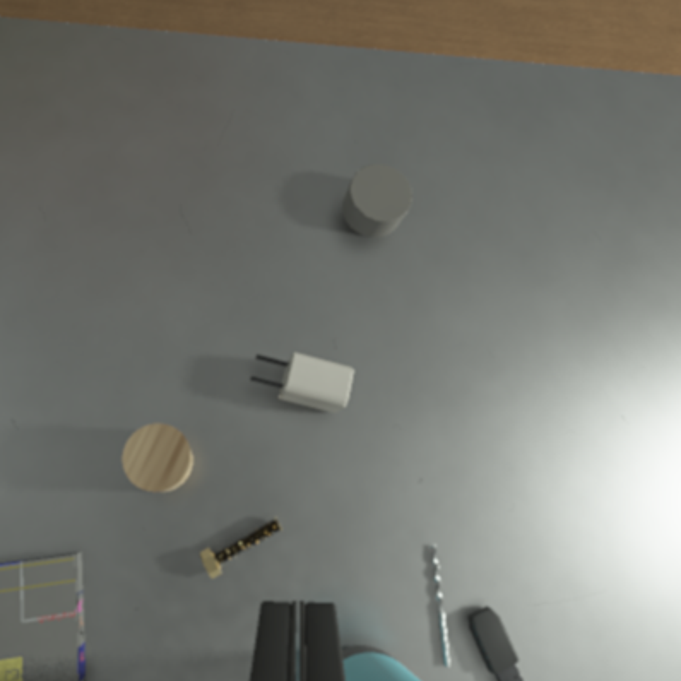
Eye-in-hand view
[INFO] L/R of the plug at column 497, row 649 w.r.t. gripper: right
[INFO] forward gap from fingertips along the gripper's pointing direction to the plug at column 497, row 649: 0.165 meters
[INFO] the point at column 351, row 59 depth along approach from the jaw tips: 0.266 meters
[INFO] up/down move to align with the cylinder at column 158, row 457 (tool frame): up by 0.008 meters
